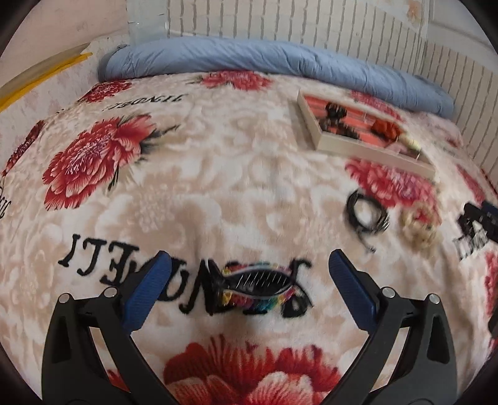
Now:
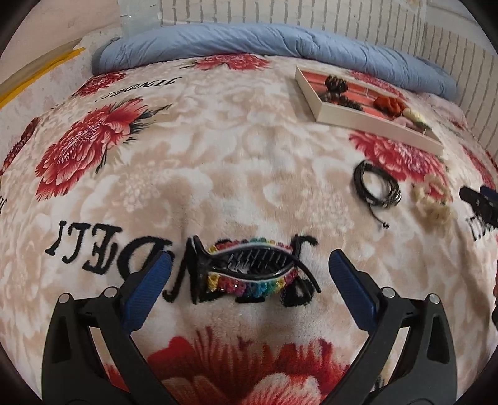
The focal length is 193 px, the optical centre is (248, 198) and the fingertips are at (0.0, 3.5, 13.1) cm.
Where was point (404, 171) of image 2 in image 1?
[394, 198]
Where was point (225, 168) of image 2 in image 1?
[233, 196]
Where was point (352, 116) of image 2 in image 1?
[349, 146]
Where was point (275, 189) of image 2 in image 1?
[277, 218]
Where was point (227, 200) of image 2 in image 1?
[235, 227]
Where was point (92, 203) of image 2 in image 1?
[107, 220]
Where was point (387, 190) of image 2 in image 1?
[377, 217]
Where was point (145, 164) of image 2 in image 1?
[158, 186]
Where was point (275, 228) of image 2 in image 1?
[276, 252]
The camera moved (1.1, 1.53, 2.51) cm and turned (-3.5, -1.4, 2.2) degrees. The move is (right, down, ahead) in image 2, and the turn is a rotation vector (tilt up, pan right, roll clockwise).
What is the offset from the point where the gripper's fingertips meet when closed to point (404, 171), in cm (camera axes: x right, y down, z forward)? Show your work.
In image 1: (394, 198)
Lens distortion: too large to triangulate
Estimated depth ~ 21.5 cm
Right of the camera ~ 23.0 cm
Down from the camera ~ -4.0 cm
From the fingertips = (right, down, depth) - fingertips = (23.0, -4.0, 21.5) - (0.0, 3.5, 13.1) = (23.0, -7.5, 8.4) cm
Would the fingertips close on that exact spot? no
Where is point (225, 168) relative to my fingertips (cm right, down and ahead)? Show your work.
In image 1: (233, 196)
Lens distortion: small
Corrected for the turn = (233, 196) rotated by (3.5, 1.4, -2.2) degrees = (237, 185)
Parallax in y = 185 - 168 = 17 px
Pixels from centre = 185 - 198 = -13 px
Depth = (focal length * move down - pixels from centre * move ahead) / parallax = (193 * 1.53 - (-13) * 2.51) / 17 = (295.29 - (-32.63)) / 17 = 327.92 / 17 = 19.3 cm
Right of the camera = (x - centre x) * depth / focal length = (225 - 248) * 19.3 / 193 = -2.3 cm
Down from the camera = (y - centre y) * depth / focal length = (168 - 198) * 19.3 / 193 = -3.0 cm
From the fingertips = (right, down, depth) - fingertips = (-2.3, -3.0, 19.3) - (0.0, 3.5, 13.1) = (-2.3, -6.5, 6.2) cm
Would the fingertips close on that exact spot? no
